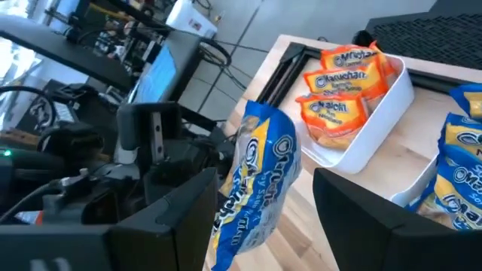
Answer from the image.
- Suppose the blue-and-yellow noodle packet seen at (x=465, y=94) slid a tiny bit left within the picture. Would its on-screen distance from the orange Maruchan packet seen at (x=334, y=114) grow?
- No.
- If this image were displayed normally, would the orange Maruchan packet seen at (x=334, y=114) show up on the left or right half?
- Right.
- Moving straight from the camera at a steady speed, which of the orange Maruchan packet seen at (x=334, y=114) or the blue-and-yellow noodle packet seen at (x=465, y=94) would be reached sooner?
- The blue-and-yellow noodle packet.
